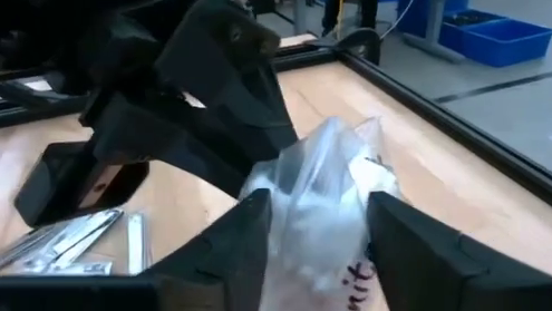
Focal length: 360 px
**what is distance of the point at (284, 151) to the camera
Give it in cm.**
about 12.3 cm

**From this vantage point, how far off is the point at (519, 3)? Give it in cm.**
about 390.0 cm

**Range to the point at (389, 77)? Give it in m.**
about 0.549 m

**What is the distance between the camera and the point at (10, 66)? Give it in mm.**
about 120 mm

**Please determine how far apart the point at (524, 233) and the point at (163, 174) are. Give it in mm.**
about 360 mm

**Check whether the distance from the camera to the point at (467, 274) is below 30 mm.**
no

